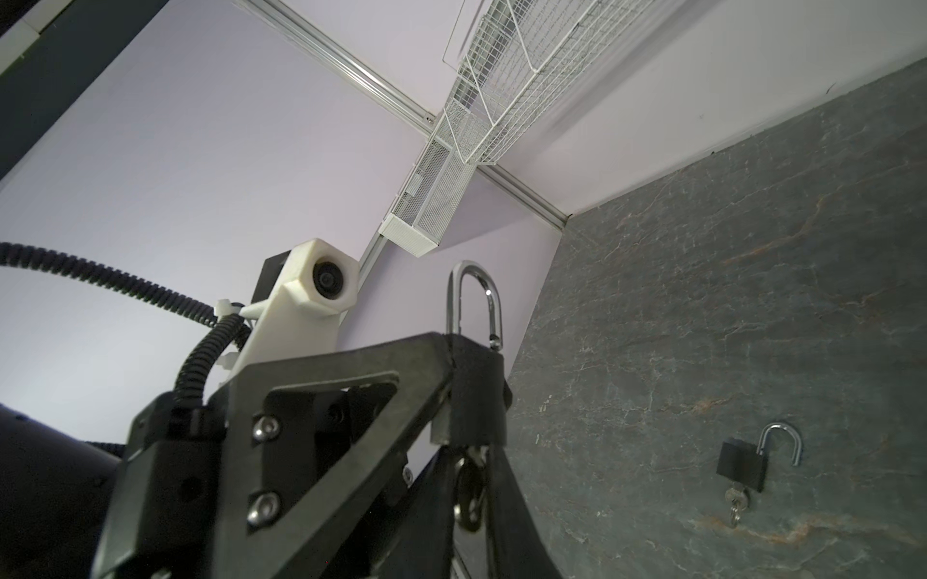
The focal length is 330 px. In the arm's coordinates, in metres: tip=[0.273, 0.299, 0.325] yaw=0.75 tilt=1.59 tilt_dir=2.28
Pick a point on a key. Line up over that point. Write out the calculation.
Key: at (472, 457)
Spot straight below the gripper: (465, 464)
Gap right in the image ≈ 0.005 m
Gap up in the image ≈ -0.002 m
Image right, in the arm's axes = (cos(yaw), sin(yaw)) = (cos(0.75), sin(0.75)) = (0.732, 0.682)
Image up, in the arm's axes = (-sin(yaw), cos(yaw)) = (-0.682, 0.732)
Move = gap right × image right + gap up × image up = 0.005 × (0.732, 0.682) + (-0.002) × (-0.682, 0.732) = (0.005, 0.002) m
New position = tip + move = (0.273, 0.299) + (0.005, 0.002) = (0.278, 0.301) m
Distance to move = √(0.005² + 0.002²) = 0.005 m
Already lined up (within 0.02 m)? 0.005 < 0.02, so yes
